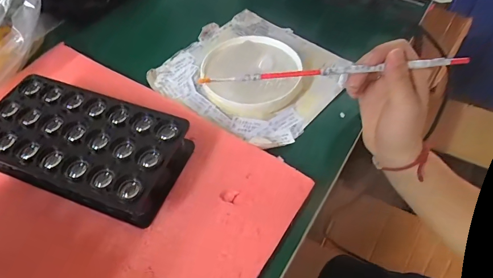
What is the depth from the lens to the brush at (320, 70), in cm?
32.2
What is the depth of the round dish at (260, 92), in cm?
41.2
